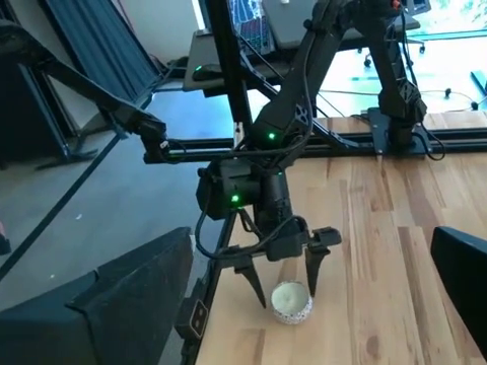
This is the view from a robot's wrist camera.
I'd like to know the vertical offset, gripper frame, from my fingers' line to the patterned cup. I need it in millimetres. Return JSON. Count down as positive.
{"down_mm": 288}
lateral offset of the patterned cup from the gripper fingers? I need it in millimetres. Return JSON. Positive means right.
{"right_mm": -4}
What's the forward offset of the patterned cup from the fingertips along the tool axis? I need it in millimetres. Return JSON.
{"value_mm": 302}
